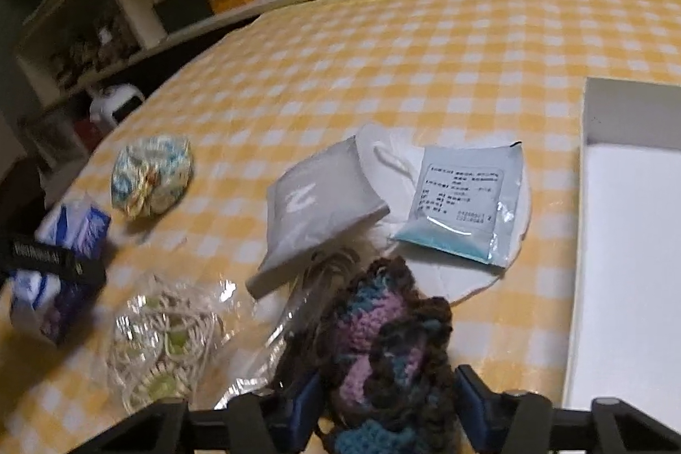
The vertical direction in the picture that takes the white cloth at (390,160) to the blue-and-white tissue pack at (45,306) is down.
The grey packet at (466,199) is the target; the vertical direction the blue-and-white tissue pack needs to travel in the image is up.
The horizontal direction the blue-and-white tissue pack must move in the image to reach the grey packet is right.
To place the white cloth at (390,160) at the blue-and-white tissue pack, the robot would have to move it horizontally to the left in the image.
